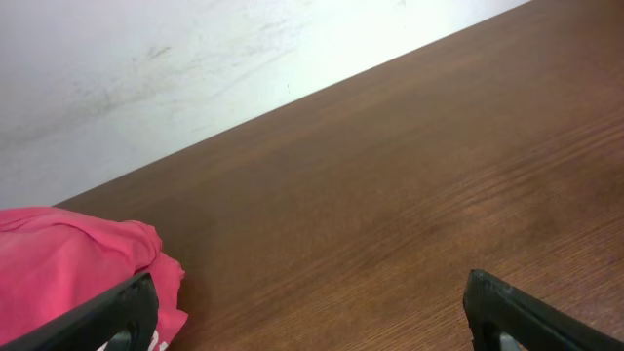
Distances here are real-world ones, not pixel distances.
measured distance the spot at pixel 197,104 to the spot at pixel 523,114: 51 cm
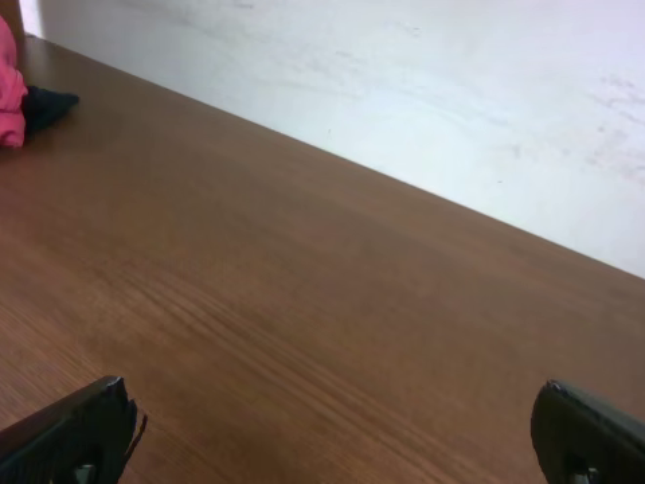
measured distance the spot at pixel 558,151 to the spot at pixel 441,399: 37 cm
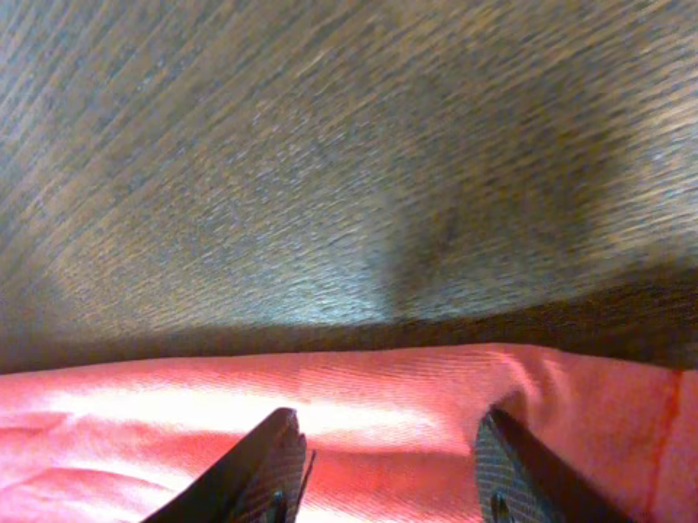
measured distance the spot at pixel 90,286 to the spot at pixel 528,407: 13 cm
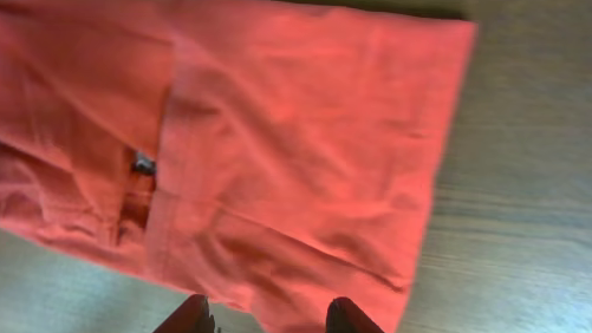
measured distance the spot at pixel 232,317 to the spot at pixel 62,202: 17 cm
